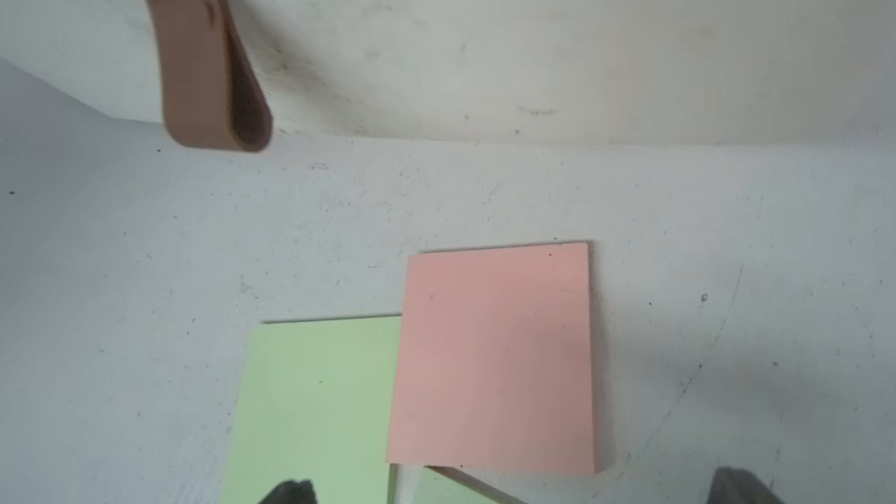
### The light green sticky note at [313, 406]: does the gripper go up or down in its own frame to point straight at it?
Down.

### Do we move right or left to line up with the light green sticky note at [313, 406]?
Left.

